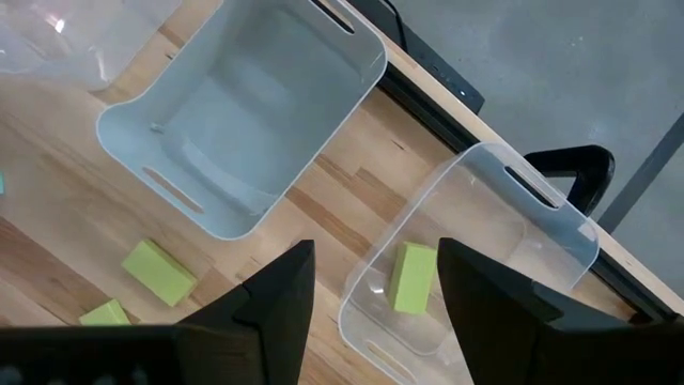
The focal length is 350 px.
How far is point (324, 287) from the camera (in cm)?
35.1
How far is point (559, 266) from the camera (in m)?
0.364
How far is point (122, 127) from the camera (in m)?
0.277
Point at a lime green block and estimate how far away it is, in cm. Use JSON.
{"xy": [151, 265], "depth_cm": 32.2}
